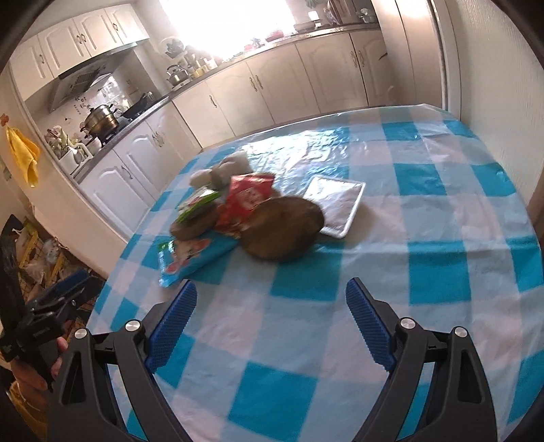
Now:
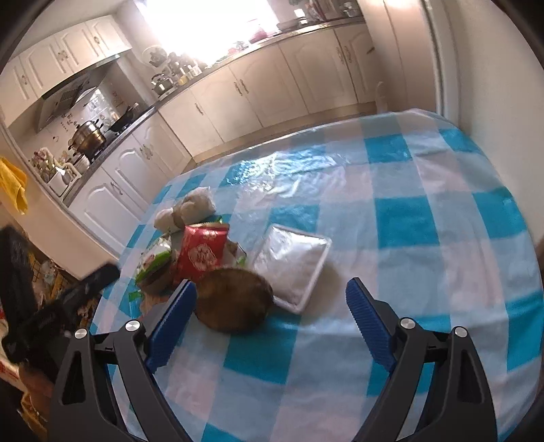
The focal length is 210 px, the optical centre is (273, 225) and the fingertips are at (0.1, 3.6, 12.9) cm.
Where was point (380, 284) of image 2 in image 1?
[404, 218]
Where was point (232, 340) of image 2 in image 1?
[279, 268]
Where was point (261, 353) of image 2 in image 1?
[309, 276]
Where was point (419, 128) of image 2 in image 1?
[427, 118]
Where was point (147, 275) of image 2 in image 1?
[189, 217]
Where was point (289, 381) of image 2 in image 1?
[339, 298]
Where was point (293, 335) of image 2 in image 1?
[339, 256]
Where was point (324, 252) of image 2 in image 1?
[361, 192]
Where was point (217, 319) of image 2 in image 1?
[267, 247]
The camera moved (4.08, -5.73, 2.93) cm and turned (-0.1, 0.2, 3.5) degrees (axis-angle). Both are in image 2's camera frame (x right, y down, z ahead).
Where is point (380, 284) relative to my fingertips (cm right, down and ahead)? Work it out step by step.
Match in image 1: (404, 218)
Lens distortion: too large to triangulate
Depth ~ 13.5 cm
Right of the camera ~ 7.8 cm
Down from the camera ~ 4.3 cm
From the fingertips = (right, down, depth) - fingertips = (7.8, 4.3, 13.5) - (0.1, 3.6, 12.9) = (7.7, 0.7, 0.6) cm
Between the fingers? no
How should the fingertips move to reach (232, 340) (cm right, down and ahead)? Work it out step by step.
Match in image 1: (279, 268)
Lens distortion: too large to triangulate
Depth ~ 15.2 cm
Right of the camera ~ -3.4 cm
Down from the camera ~ 9.5 cm
From the fingertips = (right, down, depth) - fingertips = (-3.4, 9.5, 15.2) - (0.1, 3.6, 12.9) = (-3.5, 5.9, 2.3) cm
Between the fingers? no
